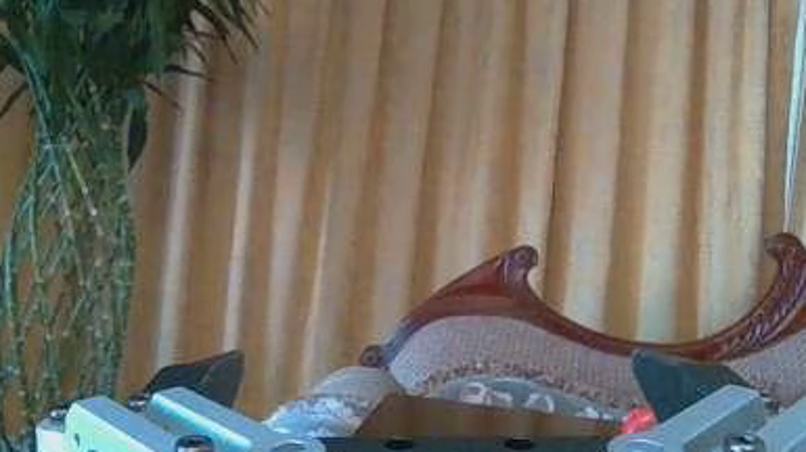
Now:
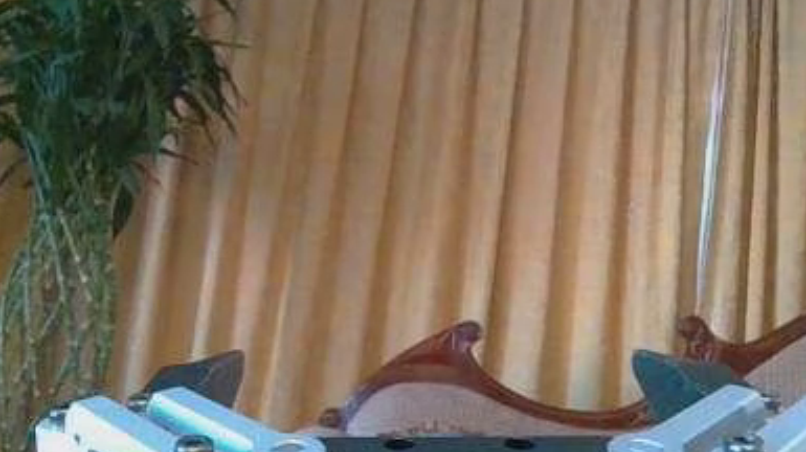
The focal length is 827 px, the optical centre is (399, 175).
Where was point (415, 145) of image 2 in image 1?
[460, 54]
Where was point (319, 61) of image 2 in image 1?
out of view
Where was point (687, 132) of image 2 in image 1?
[772, 25]
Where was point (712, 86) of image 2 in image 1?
out of view
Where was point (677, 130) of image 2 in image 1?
[760, 23]
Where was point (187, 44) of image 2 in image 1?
out of view
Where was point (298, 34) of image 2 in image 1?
out of view
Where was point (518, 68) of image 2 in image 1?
out of view
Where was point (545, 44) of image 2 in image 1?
out of view
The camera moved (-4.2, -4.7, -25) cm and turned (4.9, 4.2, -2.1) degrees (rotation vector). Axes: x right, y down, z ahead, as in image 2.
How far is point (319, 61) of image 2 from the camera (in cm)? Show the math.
Match in image 1: out of view, so can't triangulate
Depth ≈ 275.6 cm
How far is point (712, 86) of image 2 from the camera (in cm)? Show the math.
Match in image 1: out of view, so can't triangulate
Depth ≈ 264.3 cm
